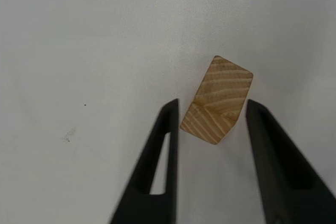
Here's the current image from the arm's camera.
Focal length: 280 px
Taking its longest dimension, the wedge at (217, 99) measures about 1.9 in.
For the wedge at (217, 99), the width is 1.0 in.
